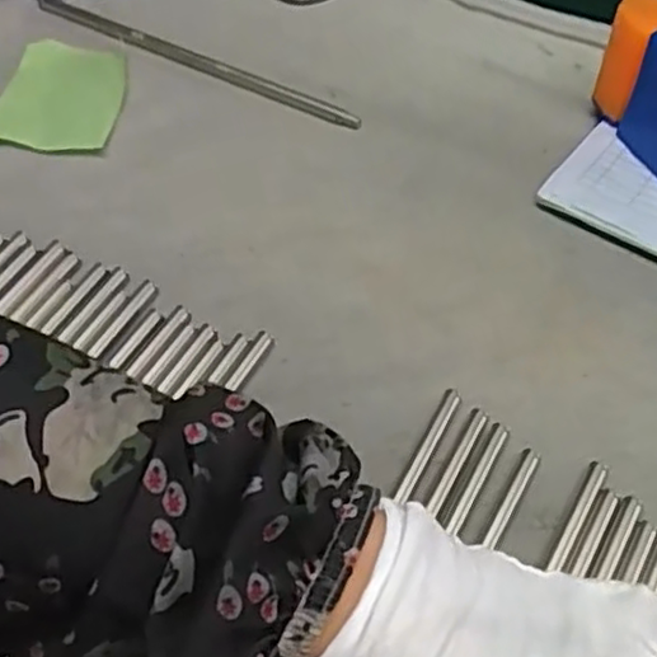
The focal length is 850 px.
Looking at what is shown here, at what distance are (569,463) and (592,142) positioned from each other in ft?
0.644

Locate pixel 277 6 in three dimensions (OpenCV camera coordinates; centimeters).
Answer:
(-3.3, -21.0, 55.7)

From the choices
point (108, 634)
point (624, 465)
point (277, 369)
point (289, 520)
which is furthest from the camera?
point (277, 369)

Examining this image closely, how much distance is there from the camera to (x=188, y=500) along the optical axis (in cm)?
22.8

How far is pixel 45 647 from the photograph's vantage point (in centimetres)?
25.8

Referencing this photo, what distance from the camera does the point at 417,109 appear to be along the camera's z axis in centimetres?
48.7

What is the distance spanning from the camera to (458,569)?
252mm

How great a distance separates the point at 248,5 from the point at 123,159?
182 mm

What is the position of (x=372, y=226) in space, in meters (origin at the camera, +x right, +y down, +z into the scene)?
(0.022, -0.050, 0.419)

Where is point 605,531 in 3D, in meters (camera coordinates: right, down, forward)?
(0.102, 0.075, 0.308)

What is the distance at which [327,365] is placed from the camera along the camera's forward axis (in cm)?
36.6

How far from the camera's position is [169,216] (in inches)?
16.52

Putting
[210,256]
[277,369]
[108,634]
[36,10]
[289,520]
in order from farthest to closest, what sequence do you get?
1. [36,10]
2. [210,256]
3. [277,369]
4. [108,634]
5. [289,520]

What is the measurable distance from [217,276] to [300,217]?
54 mm

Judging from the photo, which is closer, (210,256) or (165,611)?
(165,611)

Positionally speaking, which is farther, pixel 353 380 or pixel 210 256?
pixel 210 256

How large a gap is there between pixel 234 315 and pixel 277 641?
182 mm

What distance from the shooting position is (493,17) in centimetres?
54.4

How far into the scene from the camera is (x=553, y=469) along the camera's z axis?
32.6cm

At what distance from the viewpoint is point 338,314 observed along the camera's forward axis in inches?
15.09

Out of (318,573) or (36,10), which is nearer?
(318,573)

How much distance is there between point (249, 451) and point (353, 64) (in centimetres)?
35.2

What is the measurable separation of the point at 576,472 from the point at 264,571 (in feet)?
0.499
